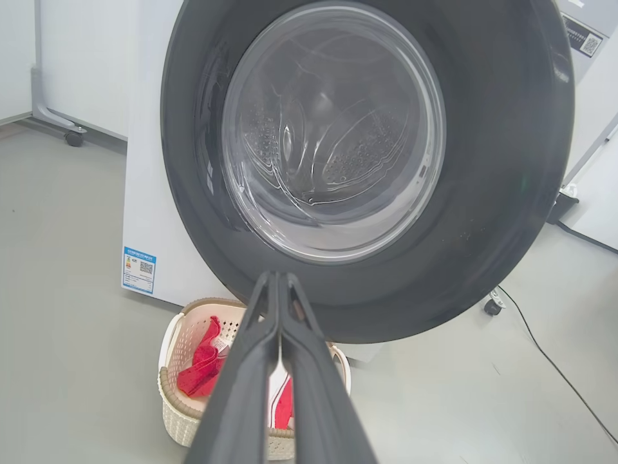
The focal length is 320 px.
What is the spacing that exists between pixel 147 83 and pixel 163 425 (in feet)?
1.630

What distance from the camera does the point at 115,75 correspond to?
2.777 feet

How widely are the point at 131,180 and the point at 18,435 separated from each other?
37.5cm

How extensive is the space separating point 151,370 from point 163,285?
0.482 feet

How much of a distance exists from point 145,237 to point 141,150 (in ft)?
0.499

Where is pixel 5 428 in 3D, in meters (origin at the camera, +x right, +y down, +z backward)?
(-0.396, 0.261, -0.358)

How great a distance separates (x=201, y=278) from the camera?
56.5cm

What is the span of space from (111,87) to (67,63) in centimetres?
14.4

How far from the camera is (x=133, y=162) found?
0.437 meters

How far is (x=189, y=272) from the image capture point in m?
0.557

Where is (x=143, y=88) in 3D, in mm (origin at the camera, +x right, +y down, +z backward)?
(-209, -183, -373)

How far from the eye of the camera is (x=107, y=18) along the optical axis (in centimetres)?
76.6

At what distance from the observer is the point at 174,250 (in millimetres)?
524

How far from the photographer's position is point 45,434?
1.242 ft

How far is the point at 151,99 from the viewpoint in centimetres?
38.3

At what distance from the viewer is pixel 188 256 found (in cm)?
53.5

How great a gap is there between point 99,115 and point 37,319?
705mm

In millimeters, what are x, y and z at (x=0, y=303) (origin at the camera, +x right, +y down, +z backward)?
(-520, 123, -466)
